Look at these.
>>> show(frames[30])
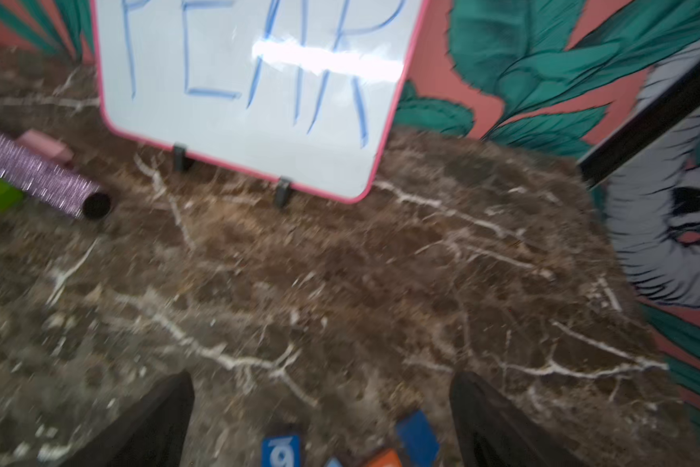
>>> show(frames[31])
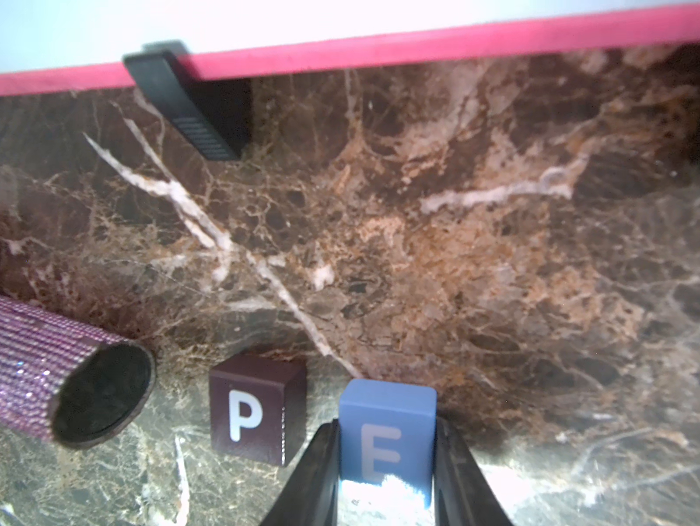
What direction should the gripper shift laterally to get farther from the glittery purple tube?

Right.

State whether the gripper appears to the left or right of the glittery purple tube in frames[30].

Right.

